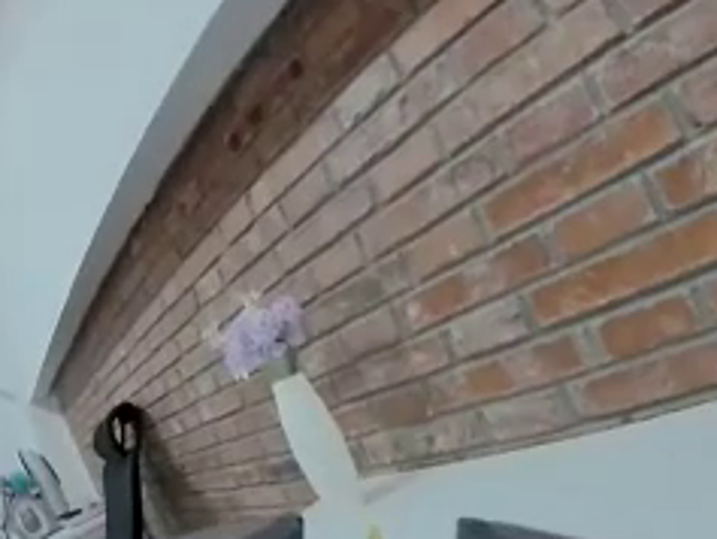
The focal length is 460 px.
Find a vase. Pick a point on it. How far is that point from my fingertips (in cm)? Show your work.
Where the fingertips would meet: at (338, 517), depth ≈ 10.7 cm
Vase: at (313, 431), depth ≈ 64.3 cm
Forward = object depth − fingertip depth = 64.3 − 10.7 = 53.6 cm
Right of the fingertips ≈ -7.0 cm
Down from the fingertips ≈ 13.3 cm
Straight-line distance = √(forward² + right² + down²) = √(53.6² + (-7.0)² + 13.3²) = 55.7 cm
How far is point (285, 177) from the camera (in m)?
0.727
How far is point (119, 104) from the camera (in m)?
0.742
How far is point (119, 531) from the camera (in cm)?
124.2
